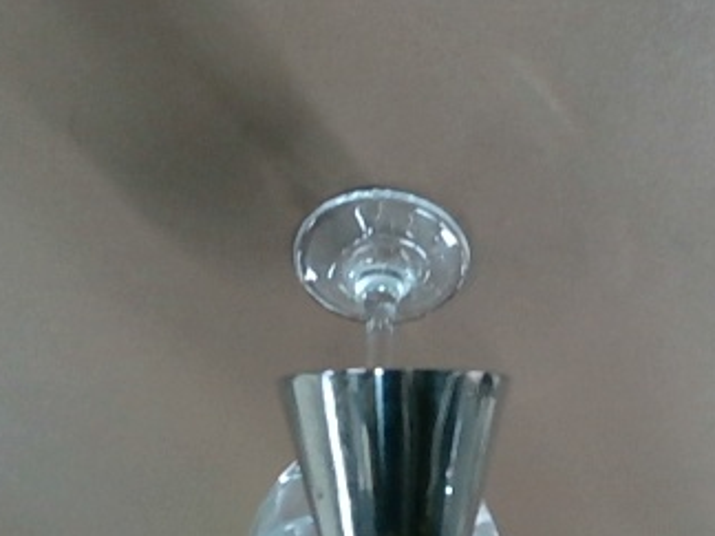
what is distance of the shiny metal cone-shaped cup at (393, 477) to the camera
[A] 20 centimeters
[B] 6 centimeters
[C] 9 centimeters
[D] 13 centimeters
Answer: [D] 13 centimeters
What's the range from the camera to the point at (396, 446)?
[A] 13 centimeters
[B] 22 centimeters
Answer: [A] 13 centimeters
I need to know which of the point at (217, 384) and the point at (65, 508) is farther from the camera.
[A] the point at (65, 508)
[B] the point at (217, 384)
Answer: [A] the point at (65, 508)
